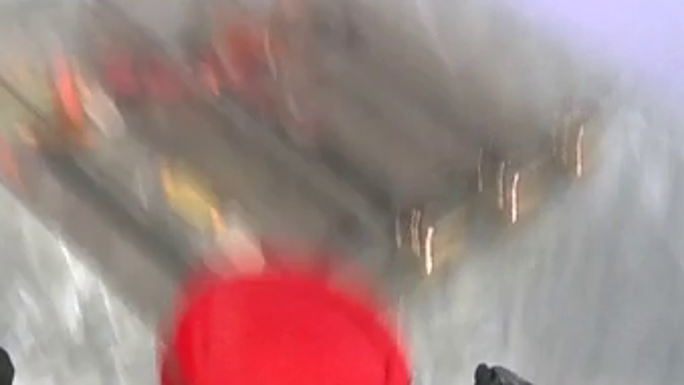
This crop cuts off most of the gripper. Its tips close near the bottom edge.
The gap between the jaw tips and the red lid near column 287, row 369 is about 4.3 centimeters.
